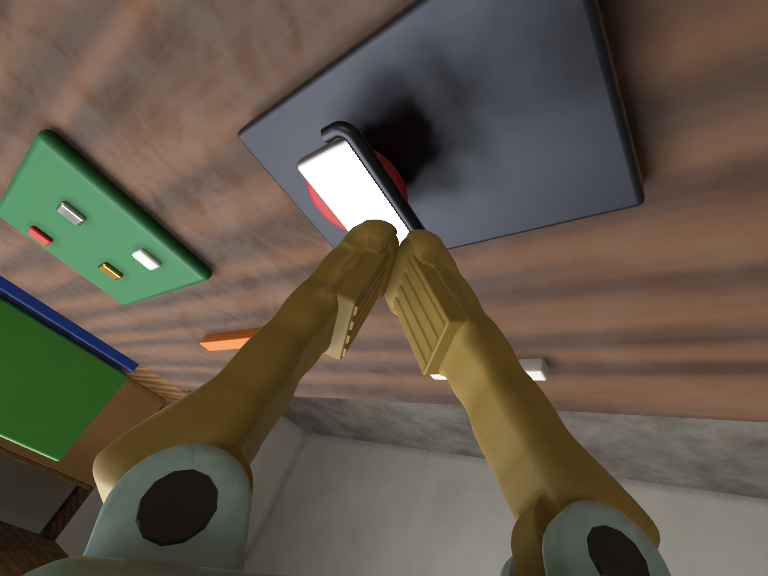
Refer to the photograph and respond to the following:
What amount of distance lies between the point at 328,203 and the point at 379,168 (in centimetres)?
3.5

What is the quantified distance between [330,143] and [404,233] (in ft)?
0.159

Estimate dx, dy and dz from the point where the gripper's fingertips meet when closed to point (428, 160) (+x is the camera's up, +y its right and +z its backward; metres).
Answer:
(0.049, 0.018, -0.046)

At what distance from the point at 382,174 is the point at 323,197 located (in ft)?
0.115

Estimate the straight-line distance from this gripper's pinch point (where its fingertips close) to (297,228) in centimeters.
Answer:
16.0

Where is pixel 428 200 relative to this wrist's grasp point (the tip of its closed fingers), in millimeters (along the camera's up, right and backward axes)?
(35, 20, -63)

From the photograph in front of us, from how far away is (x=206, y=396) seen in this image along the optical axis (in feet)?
0.219

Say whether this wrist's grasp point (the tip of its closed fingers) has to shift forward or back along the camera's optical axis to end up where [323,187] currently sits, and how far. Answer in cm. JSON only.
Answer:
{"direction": "forward", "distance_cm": 3.4}

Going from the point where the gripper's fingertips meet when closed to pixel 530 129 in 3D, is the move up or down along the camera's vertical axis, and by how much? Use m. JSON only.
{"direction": "up", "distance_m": 0.053}

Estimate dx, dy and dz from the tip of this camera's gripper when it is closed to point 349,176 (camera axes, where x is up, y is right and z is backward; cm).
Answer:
(3.6, -1.7, -2.5)

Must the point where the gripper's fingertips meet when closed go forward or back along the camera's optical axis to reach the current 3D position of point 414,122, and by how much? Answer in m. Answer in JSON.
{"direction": "forward", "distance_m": 0.034}

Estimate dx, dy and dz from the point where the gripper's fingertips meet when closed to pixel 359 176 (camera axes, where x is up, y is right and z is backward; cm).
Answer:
(3.5, -1.3, -2.3)

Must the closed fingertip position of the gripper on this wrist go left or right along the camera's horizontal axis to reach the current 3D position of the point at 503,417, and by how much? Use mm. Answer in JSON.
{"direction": "right", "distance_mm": 23}

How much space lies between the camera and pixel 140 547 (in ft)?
0.152

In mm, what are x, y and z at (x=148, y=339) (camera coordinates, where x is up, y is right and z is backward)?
(-81, -371, -618)

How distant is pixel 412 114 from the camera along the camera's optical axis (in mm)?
167

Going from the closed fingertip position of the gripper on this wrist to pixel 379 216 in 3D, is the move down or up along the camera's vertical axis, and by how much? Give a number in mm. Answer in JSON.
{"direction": "up", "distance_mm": 21}

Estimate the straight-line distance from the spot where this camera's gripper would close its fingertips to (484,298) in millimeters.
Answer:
146

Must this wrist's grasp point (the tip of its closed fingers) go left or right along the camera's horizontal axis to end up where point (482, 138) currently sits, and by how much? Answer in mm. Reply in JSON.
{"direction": "right", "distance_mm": 39}

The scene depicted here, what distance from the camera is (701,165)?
0.158m
